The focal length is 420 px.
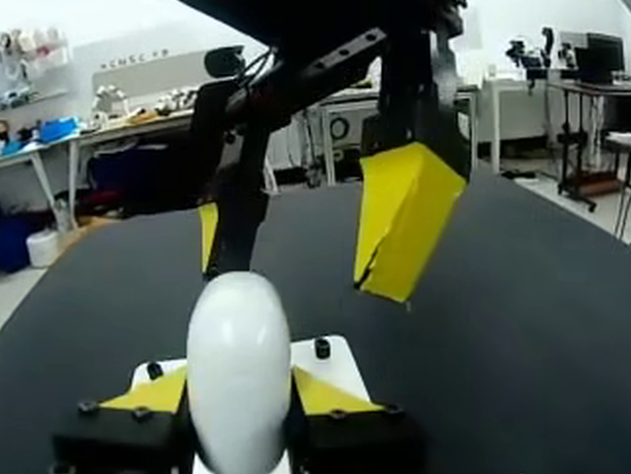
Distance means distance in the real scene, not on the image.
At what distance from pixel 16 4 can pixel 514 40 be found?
12.716ft

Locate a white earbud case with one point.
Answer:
[238,339]

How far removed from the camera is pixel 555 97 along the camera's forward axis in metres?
2.964

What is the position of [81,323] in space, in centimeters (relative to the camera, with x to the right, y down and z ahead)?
(-22.5, 8.8, 35.3)

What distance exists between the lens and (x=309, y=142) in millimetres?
2643

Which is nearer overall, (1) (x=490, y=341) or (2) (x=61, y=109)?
(1) (x=490, y=341)

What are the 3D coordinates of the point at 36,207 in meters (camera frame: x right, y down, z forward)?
(-2.090, -0.204, 2.613)

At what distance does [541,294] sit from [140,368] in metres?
0.342

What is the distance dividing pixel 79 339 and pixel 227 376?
1.062 feet

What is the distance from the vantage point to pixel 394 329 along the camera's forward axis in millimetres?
321

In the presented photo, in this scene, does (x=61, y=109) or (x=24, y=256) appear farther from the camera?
(x=61, y=109)

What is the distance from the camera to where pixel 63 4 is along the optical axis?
2351 millimetres

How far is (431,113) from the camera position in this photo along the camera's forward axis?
0.104 metres

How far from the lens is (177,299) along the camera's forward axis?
0.388 meters

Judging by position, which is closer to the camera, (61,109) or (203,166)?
(203,166)

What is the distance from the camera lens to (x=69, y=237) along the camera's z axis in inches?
85.29

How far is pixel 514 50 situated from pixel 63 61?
3.388m

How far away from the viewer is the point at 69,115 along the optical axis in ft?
8.633
